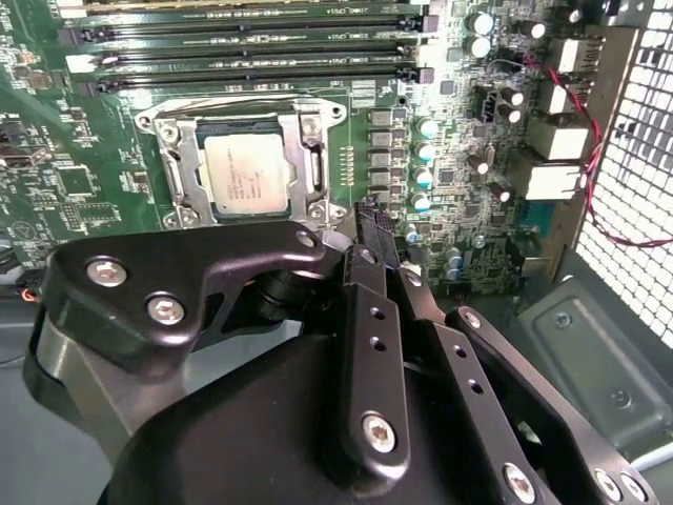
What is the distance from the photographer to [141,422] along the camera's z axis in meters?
0.063

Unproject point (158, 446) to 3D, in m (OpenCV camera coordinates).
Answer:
(-0.024, 0.027, 0.056)

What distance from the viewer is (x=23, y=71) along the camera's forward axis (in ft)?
0.624

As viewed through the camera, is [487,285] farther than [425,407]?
Yes

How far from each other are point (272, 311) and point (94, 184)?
16.2 cm

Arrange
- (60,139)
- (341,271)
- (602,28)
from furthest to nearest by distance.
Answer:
(60,139) > (602,28) > (341,271)

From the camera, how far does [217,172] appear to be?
0.211m

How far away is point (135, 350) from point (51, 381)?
2.0 cm

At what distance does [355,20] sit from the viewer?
181 mm

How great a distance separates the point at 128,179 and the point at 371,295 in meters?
0.173

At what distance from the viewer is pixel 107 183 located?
0.721 feet

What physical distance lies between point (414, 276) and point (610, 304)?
0.349 ft

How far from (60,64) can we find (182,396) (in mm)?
191

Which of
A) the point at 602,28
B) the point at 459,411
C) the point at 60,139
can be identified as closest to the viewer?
the point at 459,411

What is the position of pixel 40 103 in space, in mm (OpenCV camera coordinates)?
(-142, -70, 198)

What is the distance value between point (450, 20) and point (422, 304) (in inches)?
5.40

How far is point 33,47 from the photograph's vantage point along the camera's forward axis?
0.608 feet

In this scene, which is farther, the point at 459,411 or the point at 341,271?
the point at 341,271

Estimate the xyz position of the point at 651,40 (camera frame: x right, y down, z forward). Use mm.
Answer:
(117, -77, 153)

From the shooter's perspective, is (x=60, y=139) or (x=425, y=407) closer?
(x=425, y=407)

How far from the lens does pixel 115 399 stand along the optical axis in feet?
0.210

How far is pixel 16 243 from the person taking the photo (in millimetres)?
237

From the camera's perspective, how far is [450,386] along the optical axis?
85 millimetres
